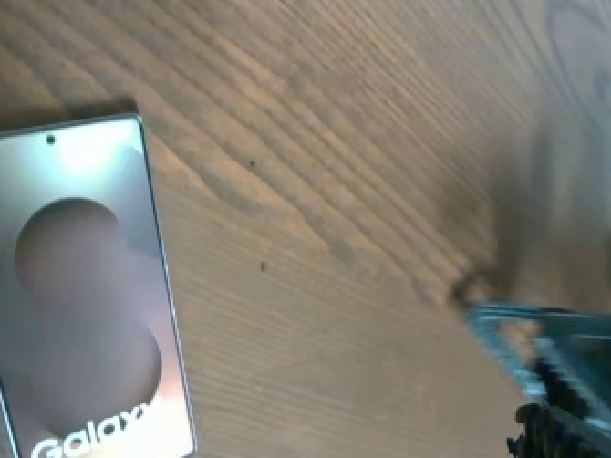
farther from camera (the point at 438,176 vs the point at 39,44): The point at 438,176.
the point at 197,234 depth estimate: 28.0 cm.
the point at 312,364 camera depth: 34.2 cm.
